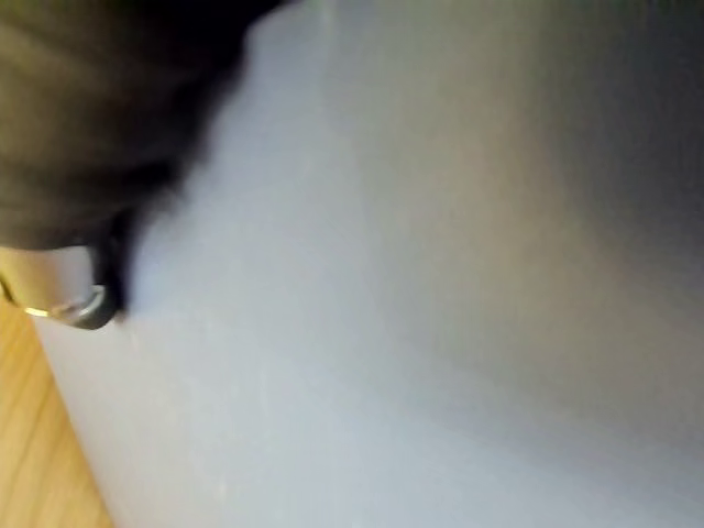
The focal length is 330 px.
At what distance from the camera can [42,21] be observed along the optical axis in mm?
90
